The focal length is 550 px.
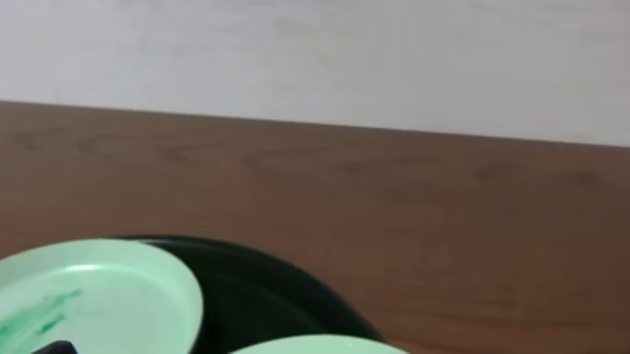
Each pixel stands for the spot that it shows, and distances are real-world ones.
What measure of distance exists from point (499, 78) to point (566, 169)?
11.6 cm

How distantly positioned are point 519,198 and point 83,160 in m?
0.439

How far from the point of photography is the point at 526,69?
1.787 ft

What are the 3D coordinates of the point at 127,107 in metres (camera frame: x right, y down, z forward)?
(-0.237, -0.088, 0.709)

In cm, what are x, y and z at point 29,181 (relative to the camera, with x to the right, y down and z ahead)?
(-28.1, 0.4, 55.3)

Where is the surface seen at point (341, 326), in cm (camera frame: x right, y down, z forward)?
(1.6, 9.2, 33.3)

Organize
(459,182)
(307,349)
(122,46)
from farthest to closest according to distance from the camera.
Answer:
(122,46) > (459,182) > (307,349)

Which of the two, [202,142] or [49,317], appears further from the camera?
[202,142]

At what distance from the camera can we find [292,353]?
0.294m

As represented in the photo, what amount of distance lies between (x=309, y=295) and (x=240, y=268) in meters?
0.057

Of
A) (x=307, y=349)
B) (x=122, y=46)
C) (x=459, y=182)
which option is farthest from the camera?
(x=122, y=46)

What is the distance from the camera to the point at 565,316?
1.124 ft

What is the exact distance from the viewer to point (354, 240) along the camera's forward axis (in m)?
0.432

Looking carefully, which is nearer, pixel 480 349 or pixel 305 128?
pixel 480 349

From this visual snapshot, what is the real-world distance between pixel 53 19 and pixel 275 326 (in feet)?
1.729

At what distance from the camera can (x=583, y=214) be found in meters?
0.445

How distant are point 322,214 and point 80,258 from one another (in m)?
0.190

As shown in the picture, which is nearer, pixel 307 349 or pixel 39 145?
pixel 307 349

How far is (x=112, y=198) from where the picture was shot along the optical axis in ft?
1.682

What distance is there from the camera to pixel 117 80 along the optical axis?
2.275ft

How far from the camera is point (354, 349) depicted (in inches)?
11.32

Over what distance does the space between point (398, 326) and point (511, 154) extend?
0.279m

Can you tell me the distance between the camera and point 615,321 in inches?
13.20
